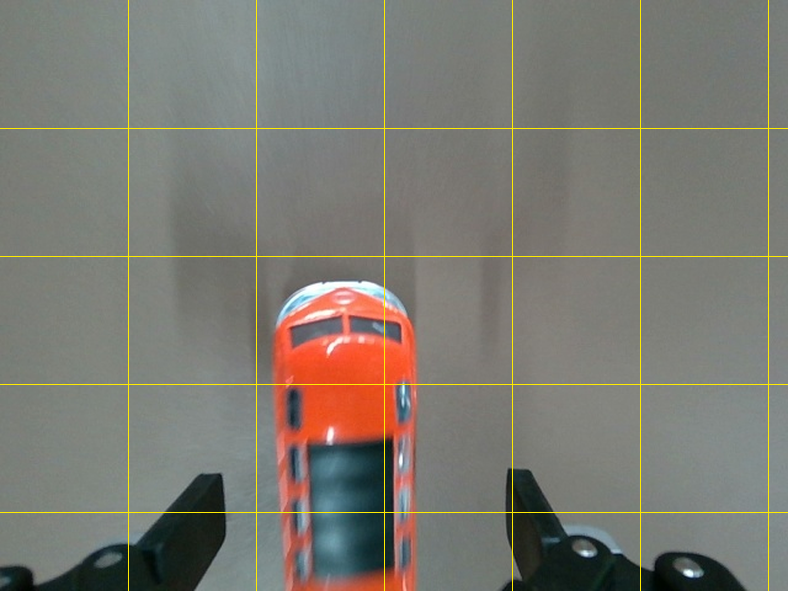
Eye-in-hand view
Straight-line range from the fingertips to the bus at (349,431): 3 centimetres.
